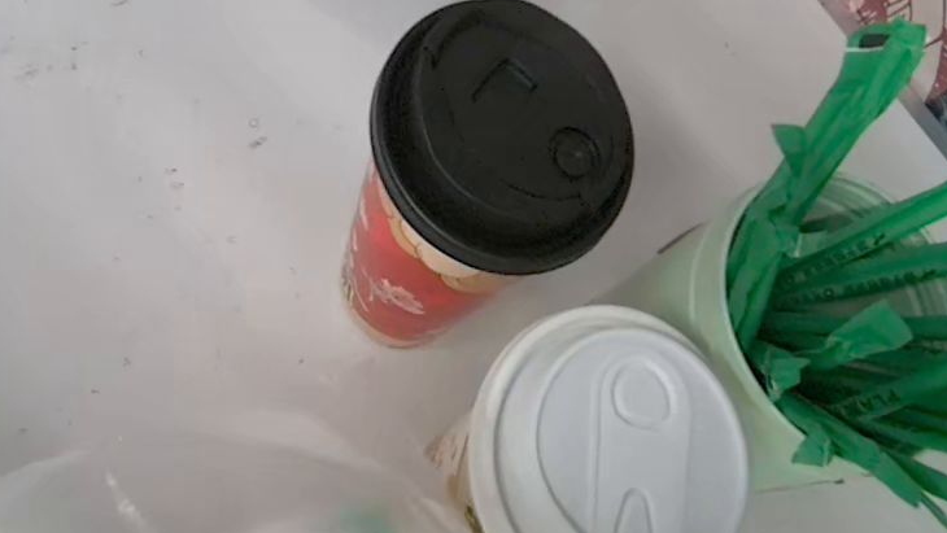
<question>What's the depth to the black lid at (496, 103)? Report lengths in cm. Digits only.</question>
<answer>27.4</answer>
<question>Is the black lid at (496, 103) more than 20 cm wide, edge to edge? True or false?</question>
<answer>false</answer>
